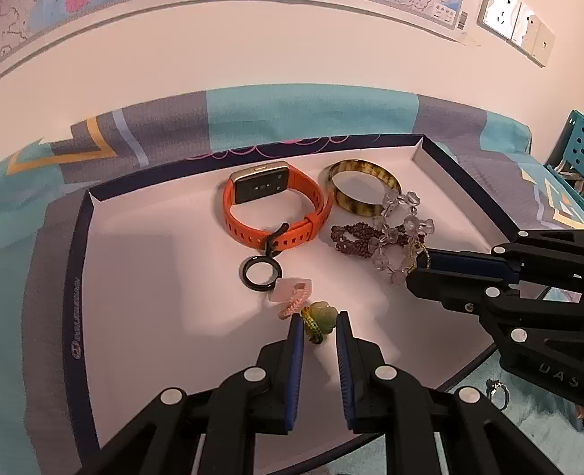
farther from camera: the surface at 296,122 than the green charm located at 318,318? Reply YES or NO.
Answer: YES
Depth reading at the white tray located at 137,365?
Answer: 111 mm
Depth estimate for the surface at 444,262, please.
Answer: 132 mm
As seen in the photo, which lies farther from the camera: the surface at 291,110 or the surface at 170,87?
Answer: the surface at 291,110
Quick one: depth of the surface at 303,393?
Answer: 113 mm
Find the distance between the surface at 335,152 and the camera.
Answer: 218 mm
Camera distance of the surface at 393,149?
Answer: 238 mm
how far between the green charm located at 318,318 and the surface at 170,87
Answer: 242 mm
